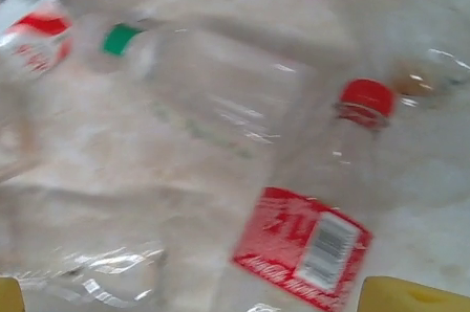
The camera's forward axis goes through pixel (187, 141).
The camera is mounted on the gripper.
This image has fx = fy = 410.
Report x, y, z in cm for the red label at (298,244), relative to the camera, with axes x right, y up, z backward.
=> 5.2, -4.9, -19.5
